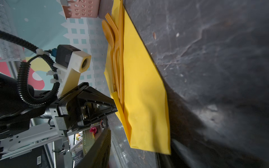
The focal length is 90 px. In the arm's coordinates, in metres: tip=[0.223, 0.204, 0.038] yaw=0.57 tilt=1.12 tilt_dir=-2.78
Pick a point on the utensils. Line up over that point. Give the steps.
Utensils: at (121, 61)
Going straight down, the gripper lands at: (149, 126)
Gap right in the image ≈ -0.075 m
Gap up in the image ≈ 0.060 m
Image right, in the arm's axes = (cos(yaw), sin(yaw)) = (cos(0.57), sin(0.57)) = (0.842, 0.540)
Image up, in the arm's axes = (-sin(yaw), cos(yaw)) = (-0.540, 0.842)
Move = gap right × image right + gap up × image up = -0.075 × (0.842, 0.540) + 0.060 × (-0.540, 0.842) = (-0.096, 0.010) m
New position = tip + move = (0.223, 0.204) + (-0.096, 0.010) = (0.127, 0.214) m
Length of the move = √((-0.096)² + 0.010²) = 0.097 m
Lined up already (within 0.02 m)? 0.097 ≥ 0.02, so no
